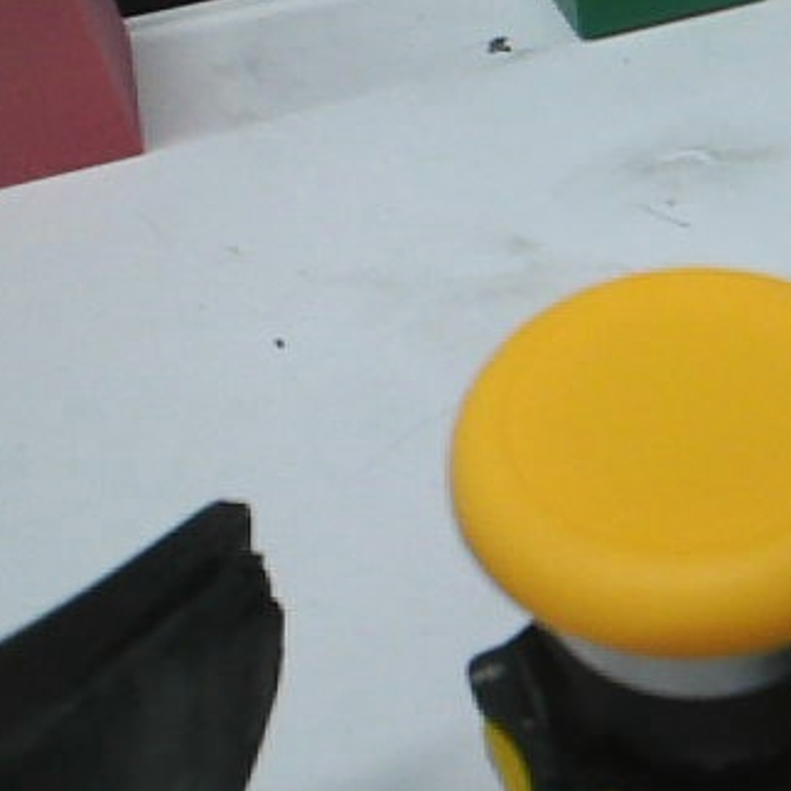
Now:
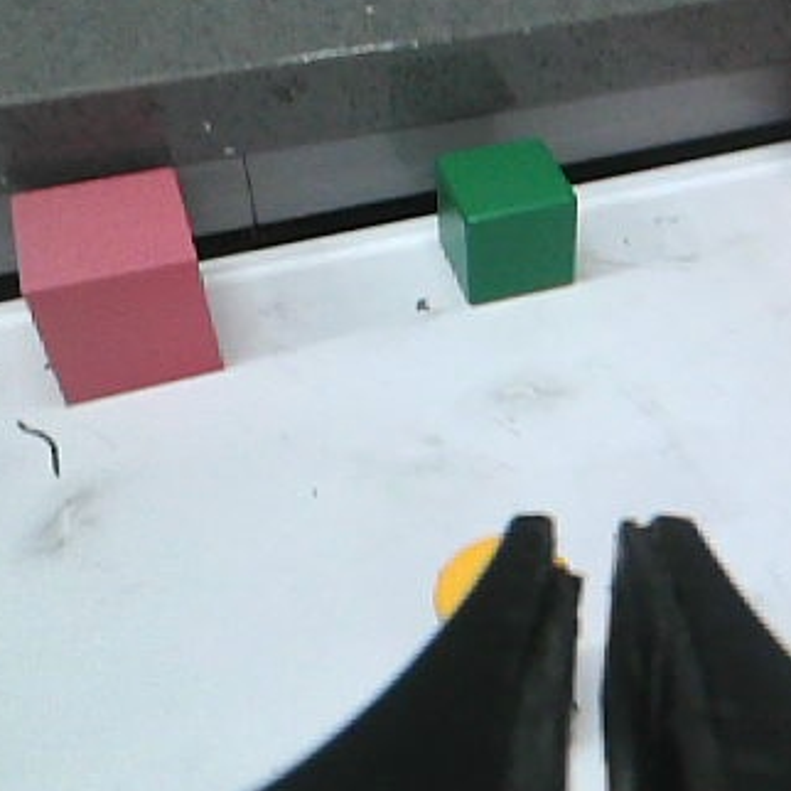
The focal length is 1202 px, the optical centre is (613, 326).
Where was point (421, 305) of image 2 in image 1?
[497, 45]
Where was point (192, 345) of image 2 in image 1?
[76, 99]
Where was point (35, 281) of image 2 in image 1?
out of view
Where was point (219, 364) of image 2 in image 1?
[136, 146]
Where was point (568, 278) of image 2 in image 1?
out of view
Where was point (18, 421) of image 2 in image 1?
out of view
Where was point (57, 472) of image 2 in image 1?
out of view
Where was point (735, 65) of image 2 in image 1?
out of view
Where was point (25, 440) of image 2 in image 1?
out of view
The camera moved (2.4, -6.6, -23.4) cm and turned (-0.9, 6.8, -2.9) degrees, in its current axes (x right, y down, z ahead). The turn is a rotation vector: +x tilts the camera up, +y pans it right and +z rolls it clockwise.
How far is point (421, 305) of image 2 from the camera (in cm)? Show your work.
Same point in image 1: (497, 45)
Lens distortion: small
Corrected for the turn = (497, 45) rotated by (0.9, -6.8, 2.9) degrees = (365, 10)
Parallax in y = 10 - 305 = -295 px
Pixels from centre = 10 - 326 = -316 px
Depth = (focal length * move down - pixels from centre * move ahead) / parallax = (1202 * (-6.6) - (-316) * (-23.4)) / (-295) = (-7933.2 - 7394.4) / (-295) = -15327.6 / (-295) = 52.0 cm
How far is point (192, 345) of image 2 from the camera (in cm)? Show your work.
Same point in image 1: (76, 99)
Lens distortion: small
Corrected for the turn = (76, 99) rotated by (0.9, -6.8, 2.9) degrees = (-94, 32)
Parallax in y = 32 - 345 = -313 px
Pixels from centre = 32 - 326 = -294 px
Depth = (focal length * move down - pixels from centre * move ahead) / parallax = (1202 * (-6.6) - (-294) * (-23.4)) / (-313) = (-7933.2 - 6879.6) / (-313) = -14812.8 / (-313) = 47.3 cm
